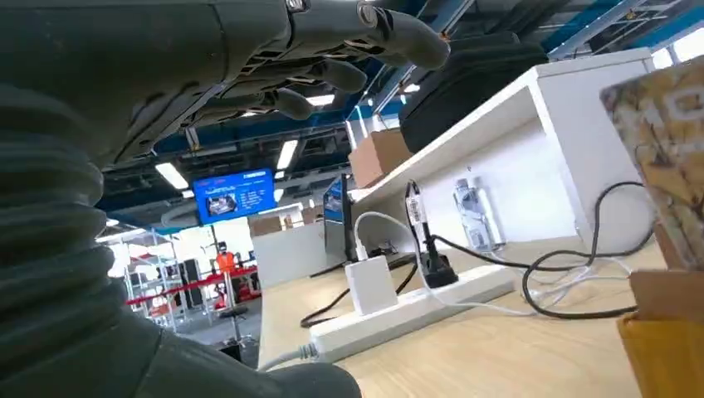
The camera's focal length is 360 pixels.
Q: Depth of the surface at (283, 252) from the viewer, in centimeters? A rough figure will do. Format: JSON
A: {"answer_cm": 156}
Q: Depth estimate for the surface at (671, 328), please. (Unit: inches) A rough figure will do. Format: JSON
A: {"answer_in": 4}
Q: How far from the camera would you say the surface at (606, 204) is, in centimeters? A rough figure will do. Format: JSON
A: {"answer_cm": 42}
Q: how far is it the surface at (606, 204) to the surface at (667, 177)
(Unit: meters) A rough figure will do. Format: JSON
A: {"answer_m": 0.39}
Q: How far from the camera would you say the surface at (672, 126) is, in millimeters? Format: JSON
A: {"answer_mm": 90}
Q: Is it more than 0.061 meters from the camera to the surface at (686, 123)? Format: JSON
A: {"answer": true}
